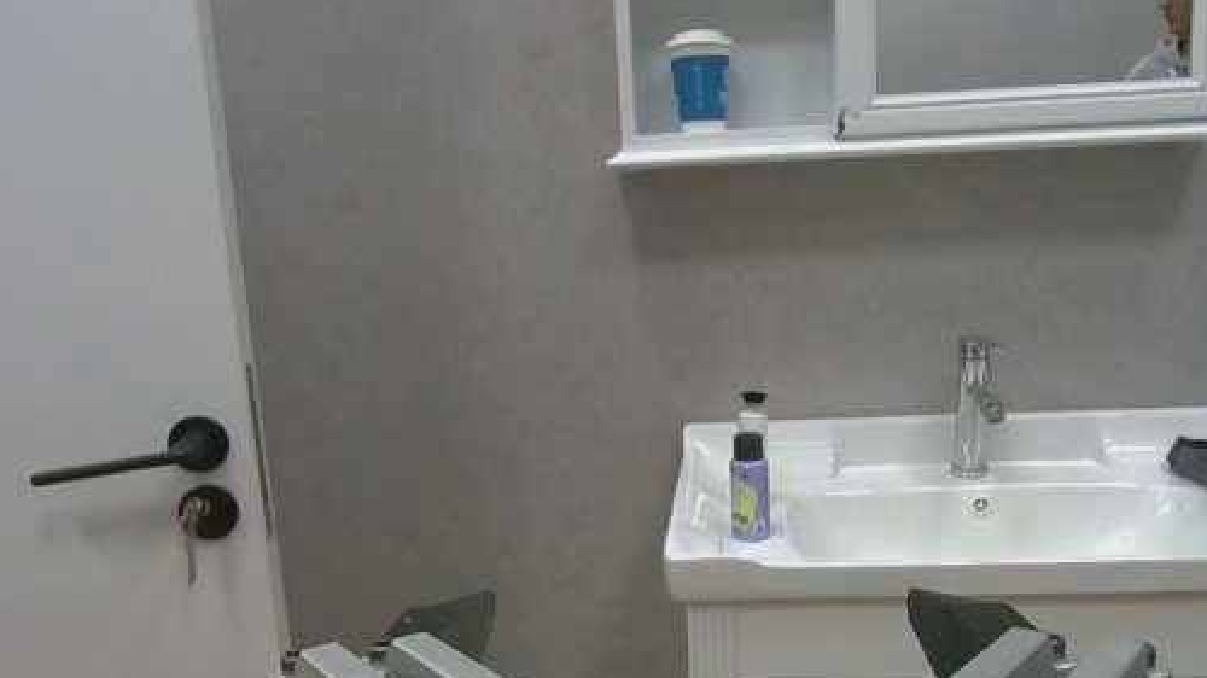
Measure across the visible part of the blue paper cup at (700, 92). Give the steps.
Actual size: about 12.6 cm
Endpoints: (700, 30), (700, 131)
Size in pixels = 131 - 30 = 101 px
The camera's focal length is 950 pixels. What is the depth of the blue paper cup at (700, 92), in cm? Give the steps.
Distance = focal length * actual size / size in pixels = 950 * 12.6 / 101 = 118.5 cm
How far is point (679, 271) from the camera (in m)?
1.363
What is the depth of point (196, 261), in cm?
84.1
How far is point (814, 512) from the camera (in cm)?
126.4
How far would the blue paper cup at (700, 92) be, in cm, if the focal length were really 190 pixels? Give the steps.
Distance = focal length * actual size / size in pixels = 190 * 12.6 / 101 = 23.7 cm
